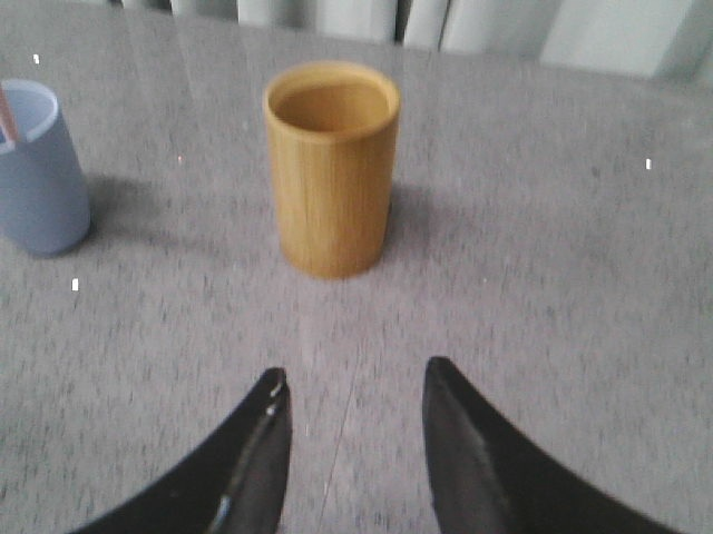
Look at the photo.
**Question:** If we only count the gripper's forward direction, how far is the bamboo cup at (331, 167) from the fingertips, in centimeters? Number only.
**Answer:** 19.7

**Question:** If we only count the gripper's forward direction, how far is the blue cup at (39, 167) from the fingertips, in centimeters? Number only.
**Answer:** 23.8

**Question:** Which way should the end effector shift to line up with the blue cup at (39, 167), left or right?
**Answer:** left

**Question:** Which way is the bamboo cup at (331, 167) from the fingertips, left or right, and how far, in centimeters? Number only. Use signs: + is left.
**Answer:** 1.4

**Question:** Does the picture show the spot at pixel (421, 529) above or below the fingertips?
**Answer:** below

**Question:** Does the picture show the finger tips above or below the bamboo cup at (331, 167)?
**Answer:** below

